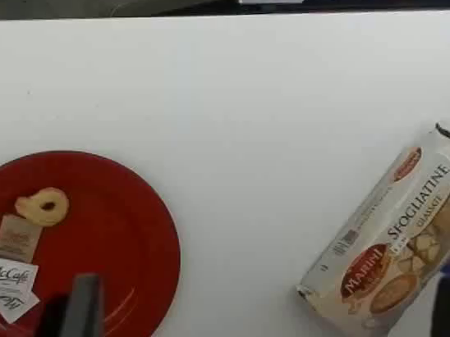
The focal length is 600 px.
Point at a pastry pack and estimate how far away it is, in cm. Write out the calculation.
Position in the image: (423, 208)
Endpoints: (364, 200), (442, 263)
Span in the image = sqrt((442 - 364)**2 + (263 - 200)**2) = 100 px
Physical span ~ 10.8 cm
Depth = focal length * physical span / span in the image = 600 * 10.8 / 100 = 64.8 cm
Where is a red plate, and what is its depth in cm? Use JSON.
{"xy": [116, 241], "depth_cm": 66.3}
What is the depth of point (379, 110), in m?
0.685
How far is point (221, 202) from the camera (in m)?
0.677
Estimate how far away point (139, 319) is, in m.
0.667
